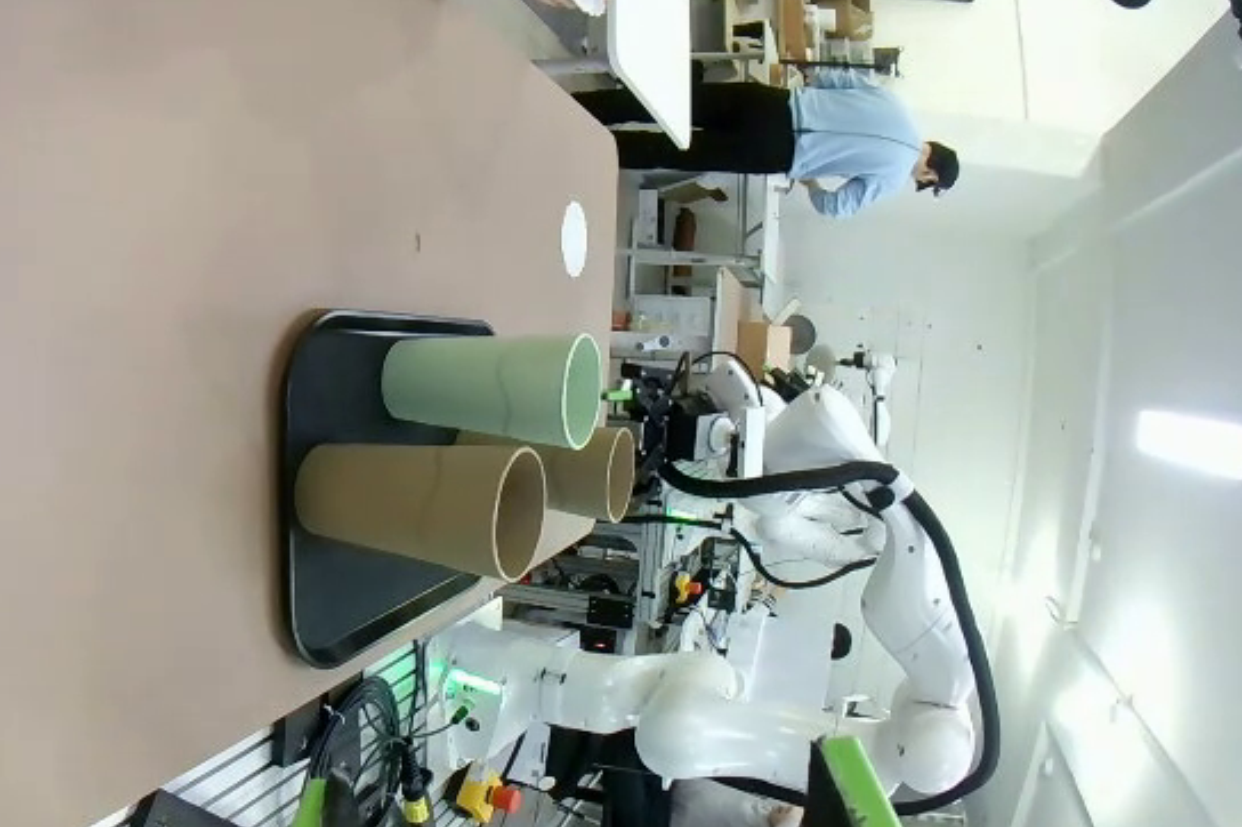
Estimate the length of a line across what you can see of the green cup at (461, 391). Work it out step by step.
Real span ≈ 17.2 cm
Opposite edges: (382, 391), (599, 391)
Apparent span = 599 - 382 = 217 px
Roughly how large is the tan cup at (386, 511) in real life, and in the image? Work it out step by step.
Real span ≈ 17.0 cm
Opposite edges: (297, 511), (544, 511)
Apparent span = 544 - 297 = 247 px
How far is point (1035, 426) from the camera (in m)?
4.42
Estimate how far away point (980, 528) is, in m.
4.58
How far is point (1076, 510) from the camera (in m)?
3.79
